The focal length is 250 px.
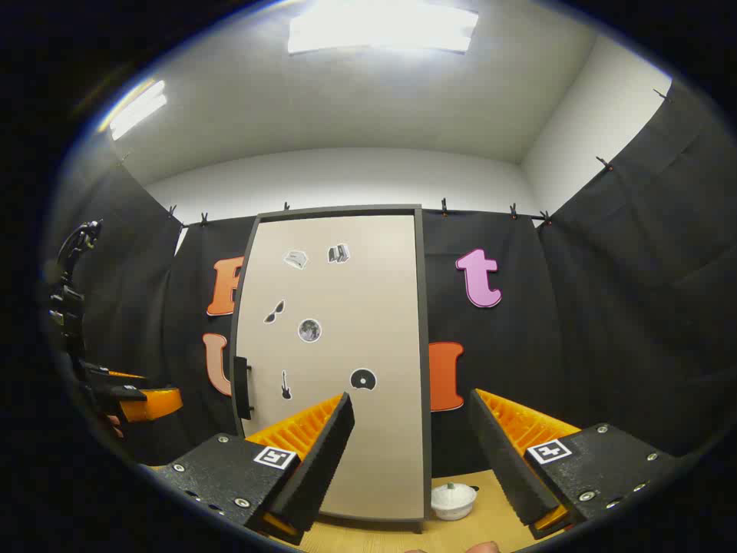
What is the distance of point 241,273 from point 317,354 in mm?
277

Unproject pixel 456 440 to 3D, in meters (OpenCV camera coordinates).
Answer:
(0.291, 0.680, 0.667)

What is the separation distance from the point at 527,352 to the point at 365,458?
78.3 centimetres

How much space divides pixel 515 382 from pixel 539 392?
129 millimetres

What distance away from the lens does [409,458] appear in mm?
328

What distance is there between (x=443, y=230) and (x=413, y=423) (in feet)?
3.011

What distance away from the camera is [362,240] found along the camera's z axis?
51.8cm

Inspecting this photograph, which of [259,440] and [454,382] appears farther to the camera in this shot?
[454,382]

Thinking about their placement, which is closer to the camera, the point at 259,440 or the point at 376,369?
the point at 259,440

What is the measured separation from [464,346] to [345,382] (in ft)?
1.928

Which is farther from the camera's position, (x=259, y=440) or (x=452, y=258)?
(x=452, y=258)

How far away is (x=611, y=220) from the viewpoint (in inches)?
22.20

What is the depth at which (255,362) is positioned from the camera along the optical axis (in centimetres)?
43.6

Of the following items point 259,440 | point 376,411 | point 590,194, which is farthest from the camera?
point 590,194

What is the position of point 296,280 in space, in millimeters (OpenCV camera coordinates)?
(-149, 9, 494)

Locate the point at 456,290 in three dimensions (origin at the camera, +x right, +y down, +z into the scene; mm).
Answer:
(346, 64, 928)

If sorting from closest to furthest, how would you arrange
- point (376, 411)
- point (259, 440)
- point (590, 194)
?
point (259, 440), point (376, 411), point (590, 194)

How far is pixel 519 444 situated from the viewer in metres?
0.068

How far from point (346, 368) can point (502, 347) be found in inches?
27.14

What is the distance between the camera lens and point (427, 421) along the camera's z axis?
35.5 centimetres

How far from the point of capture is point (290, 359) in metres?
0.430

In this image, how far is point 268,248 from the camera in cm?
53.7

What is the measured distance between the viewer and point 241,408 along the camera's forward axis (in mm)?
360
